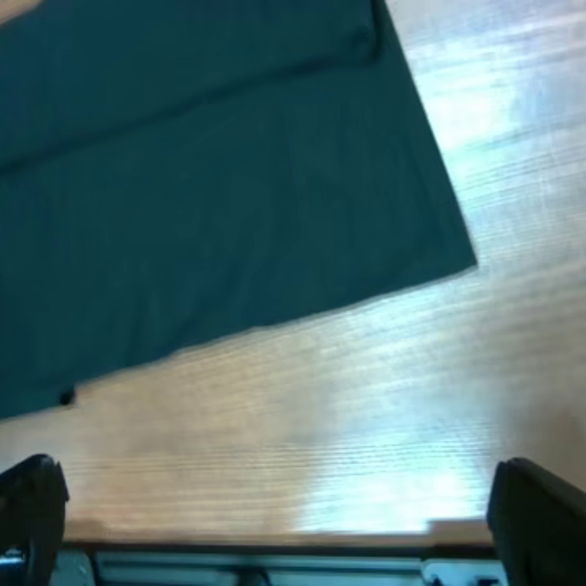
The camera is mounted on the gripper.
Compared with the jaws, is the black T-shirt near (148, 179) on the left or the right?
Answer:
left
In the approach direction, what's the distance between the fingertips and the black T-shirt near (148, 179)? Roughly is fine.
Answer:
38 centimetres
